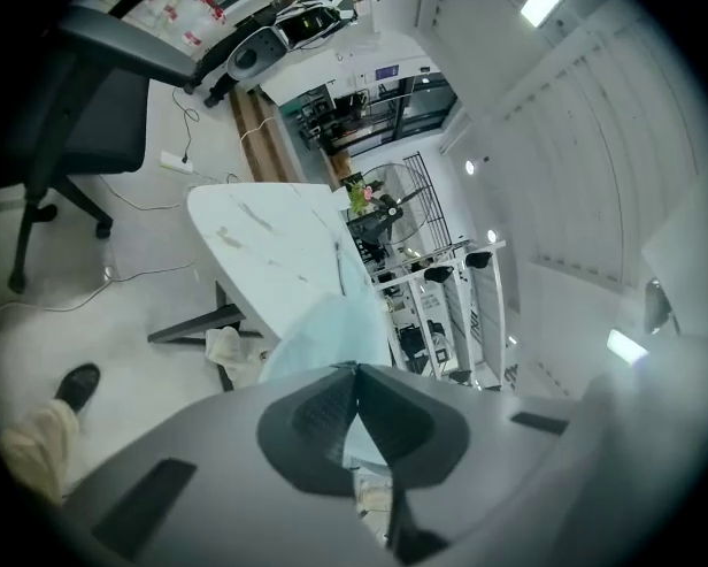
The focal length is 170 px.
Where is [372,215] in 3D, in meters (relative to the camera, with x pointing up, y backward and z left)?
(0.618, -1.511, -0.172)

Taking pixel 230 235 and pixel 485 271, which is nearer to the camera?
pixel 230 235

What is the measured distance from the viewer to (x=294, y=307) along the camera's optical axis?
181 mm

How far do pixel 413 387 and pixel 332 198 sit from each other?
26.27 inches

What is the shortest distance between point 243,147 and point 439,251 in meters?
2.426

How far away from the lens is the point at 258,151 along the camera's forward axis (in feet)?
4.427

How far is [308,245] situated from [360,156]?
23.560ft

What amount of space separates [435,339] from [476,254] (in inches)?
45.08

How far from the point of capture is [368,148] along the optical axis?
5.413m

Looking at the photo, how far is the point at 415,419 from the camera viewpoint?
64 mm

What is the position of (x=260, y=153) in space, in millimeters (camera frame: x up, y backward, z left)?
(1313, -1386, 951)

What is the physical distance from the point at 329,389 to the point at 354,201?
0.660 meters

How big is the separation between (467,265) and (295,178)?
2.119 metres

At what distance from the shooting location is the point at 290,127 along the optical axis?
1.928m

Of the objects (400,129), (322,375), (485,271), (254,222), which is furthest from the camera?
(400,129)

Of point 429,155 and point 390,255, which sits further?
point 429,155

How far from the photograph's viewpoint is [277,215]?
21.5 cm

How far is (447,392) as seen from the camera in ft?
0.222

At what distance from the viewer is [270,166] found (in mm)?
1550

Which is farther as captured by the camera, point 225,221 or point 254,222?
point 254,222

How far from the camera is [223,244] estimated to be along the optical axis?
0.130m

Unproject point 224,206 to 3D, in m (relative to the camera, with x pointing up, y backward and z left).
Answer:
(0.070, -0.130, 0.119)

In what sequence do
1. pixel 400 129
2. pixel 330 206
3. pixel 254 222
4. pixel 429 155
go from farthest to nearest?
pixel 429 155 → pixel 400 129 → pixel 330 206 → pixel 254 222
